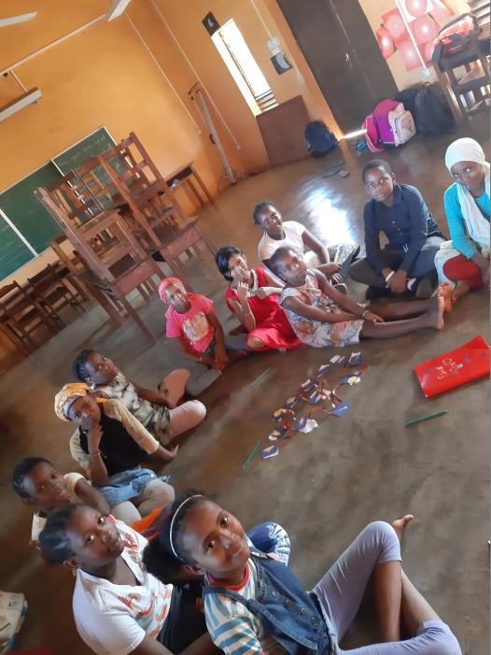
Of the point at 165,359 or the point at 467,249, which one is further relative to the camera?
the point at 165,359

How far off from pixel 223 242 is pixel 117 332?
1.90m

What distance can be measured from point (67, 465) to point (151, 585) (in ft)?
7.96

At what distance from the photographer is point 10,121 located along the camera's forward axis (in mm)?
8438

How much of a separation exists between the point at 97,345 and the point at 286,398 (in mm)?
3716

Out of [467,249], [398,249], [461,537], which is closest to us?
[461,537]

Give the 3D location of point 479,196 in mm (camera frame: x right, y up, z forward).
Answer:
(964, 539, 2006)

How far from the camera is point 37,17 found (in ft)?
27.9

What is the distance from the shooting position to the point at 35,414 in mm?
5410

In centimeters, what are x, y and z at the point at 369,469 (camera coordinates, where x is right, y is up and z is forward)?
(60, -69, 236)

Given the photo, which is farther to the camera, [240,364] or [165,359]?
[165,359]

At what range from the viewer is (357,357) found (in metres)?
3.05

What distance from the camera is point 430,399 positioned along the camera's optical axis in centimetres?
248

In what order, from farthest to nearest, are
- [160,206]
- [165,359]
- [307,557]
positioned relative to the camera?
[160,206] → [165,359] → [307,557]

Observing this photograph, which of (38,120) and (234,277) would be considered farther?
(38,120)

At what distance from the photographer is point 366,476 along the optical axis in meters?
2.34

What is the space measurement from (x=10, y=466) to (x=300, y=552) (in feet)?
11.5

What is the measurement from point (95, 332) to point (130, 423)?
4.12 meters

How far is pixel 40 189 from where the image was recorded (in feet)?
15.5

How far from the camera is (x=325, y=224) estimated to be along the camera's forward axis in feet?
16.9

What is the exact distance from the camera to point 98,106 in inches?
364

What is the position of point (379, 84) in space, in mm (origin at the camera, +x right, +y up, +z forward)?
(1974, 3576, 7172)

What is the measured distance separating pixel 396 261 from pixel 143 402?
2037 millimetres
